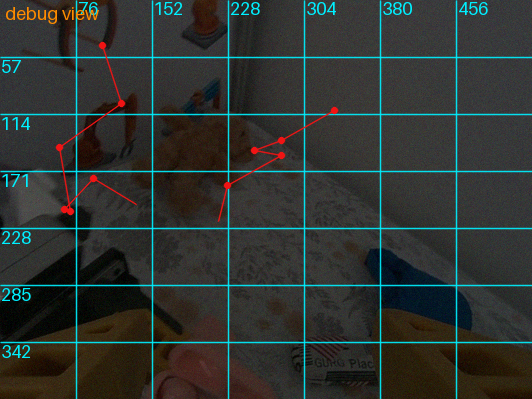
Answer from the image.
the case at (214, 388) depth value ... 6.8 inches
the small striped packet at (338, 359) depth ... 18.4 inches
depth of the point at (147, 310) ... 7.9 inches
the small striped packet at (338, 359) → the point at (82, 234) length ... 15.9 inches
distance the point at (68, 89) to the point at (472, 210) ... 30.8 inches
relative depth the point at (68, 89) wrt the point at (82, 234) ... 19.0 inches
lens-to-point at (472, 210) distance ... 25.2 inches
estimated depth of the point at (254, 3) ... 31.6 inches
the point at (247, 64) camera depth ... 35.7 inches
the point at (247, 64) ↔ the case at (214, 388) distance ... 33.7 inches
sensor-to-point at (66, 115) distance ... 26.7 inches
